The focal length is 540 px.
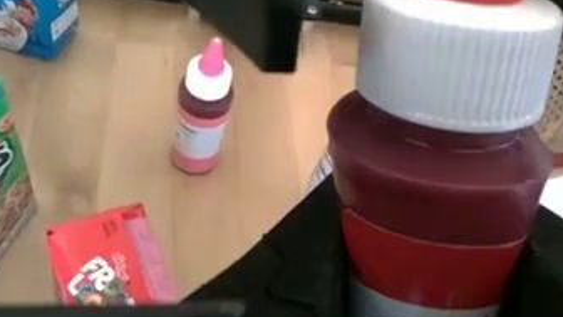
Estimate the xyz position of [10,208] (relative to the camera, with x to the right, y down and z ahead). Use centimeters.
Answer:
(-15.2, 2.7, 34.0)

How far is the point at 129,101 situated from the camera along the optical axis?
43.7 centimetres

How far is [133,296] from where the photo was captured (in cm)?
22.7

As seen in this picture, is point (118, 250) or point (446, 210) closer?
point (446, 210)

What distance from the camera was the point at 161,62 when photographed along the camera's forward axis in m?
0.466

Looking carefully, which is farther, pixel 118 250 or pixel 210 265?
pixel 210 265

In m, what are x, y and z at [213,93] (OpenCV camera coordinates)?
(-0.041, -0.041, 0.347)

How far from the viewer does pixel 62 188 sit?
38.7cm

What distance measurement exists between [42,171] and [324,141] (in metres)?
0.204

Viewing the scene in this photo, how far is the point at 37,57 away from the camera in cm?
43.8

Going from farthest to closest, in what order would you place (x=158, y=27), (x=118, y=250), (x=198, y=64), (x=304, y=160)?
1. (x=158, y=27)
2. (x=304, y=160)
3. (x=198, y=64)
4. (x=118, y=250)

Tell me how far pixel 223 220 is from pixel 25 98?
16.9 cm

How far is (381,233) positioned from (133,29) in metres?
0.446

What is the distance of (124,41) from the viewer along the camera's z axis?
1.541 feet

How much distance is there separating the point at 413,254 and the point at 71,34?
1.422 ft

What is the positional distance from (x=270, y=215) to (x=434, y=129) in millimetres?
343

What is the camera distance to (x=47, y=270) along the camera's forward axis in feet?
1.167

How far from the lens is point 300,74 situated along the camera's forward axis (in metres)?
0.494

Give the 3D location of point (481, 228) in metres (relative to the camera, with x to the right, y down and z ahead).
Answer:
(0.026, 0.009, 0.068)

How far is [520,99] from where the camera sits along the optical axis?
0.064 meters

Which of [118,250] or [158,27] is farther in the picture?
[158,27]

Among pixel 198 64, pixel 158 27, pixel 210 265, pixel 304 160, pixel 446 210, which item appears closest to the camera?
pixel 446 210

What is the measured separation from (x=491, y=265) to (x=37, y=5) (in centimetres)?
39.7
